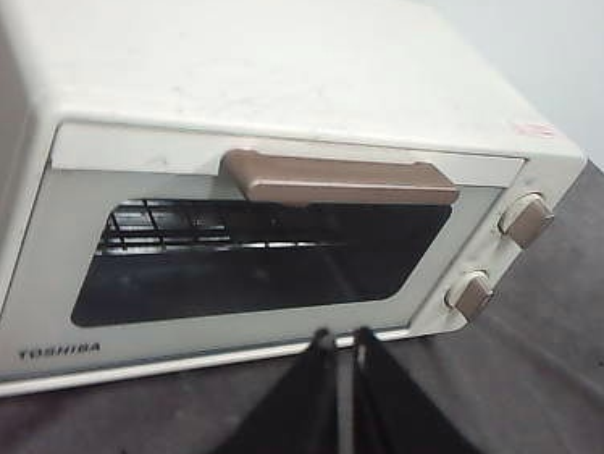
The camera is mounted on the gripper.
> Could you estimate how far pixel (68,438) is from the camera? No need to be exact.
0.42 m
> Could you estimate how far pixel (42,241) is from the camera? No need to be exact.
0.33 m
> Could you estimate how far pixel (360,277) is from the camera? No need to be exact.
0.47 m
